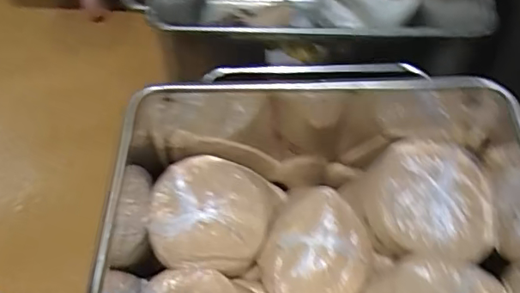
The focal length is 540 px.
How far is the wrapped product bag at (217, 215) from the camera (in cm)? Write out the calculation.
Endpoints: (150, 198), (285, 198)
Physical span ≈ 26.6 cm
Apparent span = 285 − 150 = 135 px
Distance = focal length × physical span ÷ apparent span = 540 × 26.6 ÷ 135 = 106.4 cm
